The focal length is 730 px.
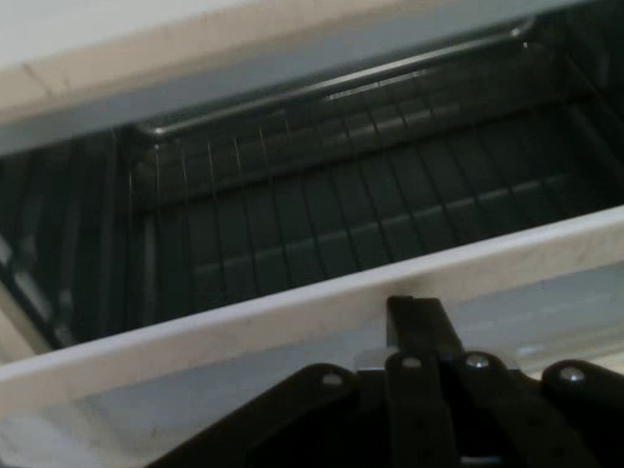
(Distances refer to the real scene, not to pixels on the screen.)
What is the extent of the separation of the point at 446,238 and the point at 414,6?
0.303m

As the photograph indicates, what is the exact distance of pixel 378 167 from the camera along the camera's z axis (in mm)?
594

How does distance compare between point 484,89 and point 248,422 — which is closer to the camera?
point 248,422

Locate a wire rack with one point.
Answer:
(382, 190)

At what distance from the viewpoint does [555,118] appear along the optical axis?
59.1cm

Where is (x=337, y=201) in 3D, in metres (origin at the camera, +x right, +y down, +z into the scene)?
(0.020, -0.025, 0.578)

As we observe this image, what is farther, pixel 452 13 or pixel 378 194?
pixel 378 194

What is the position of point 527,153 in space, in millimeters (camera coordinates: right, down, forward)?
(166, -62, 573)

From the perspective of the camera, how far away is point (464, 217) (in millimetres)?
542

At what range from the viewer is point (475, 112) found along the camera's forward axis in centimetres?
61.1

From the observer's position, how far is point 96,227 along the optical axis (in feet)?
1.659

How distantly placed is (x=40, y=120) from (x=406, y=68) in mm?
438

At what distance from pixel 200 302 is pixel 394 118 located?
233 mm

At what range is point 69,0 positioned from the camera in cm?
26.4

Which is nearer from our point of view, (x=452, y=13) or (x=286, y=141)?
(x=452, y=13)

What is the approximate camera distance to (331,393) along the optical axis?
0.131 metres

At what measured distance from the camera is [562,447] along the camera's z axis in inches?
4.26

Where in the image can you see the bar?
(297, 319)

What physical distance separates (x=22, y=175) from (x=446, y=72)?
395 millimetres
